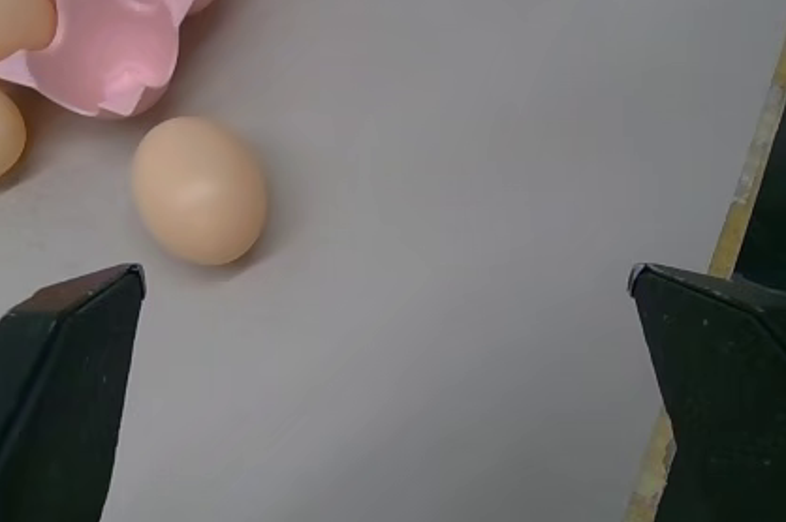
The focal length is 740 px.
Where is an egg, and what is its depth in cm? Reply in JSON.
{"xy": [200, 194], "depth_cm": 20.8}
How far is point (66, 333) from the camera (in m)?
0.074
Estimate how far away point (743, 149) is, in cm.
23.0
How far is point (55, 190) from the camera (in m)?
0.249
